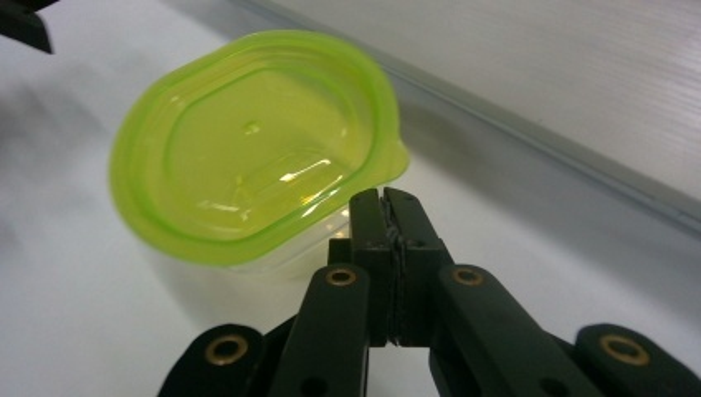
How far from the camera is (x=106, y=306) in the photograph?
169 mm

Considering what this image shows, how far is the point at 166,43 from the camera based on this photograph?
28.0cm

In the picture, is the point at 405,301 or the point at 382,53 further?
the point at 382,53

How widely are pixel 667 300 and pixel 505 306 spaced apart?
0.396 ft

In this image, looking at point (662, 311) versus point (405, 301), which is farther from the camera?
point (662, 311)

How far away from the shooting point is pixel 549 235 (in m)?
0.16

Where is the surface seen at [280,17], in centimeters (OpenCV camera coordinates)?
(-5.2, -13.4, 26.5)

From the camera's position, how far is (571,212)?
160mm

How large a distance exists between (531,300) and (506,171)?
0.06 meters

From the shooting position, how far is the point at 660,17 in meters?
0.19

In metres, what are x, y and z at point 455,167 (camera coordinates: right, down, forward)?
(0.053, -0.015, 0.181)

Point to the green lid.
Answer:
[248, 141]

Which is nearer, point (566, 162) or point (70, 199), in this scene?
point (566, 162)

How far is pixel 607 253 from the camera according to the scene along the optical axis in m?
0.15

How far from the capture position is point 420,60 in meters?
0.20

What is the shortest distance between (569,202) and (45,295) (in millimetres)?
256

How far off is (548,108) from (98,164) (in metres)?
0.26

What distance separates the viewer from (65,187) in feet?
0.70
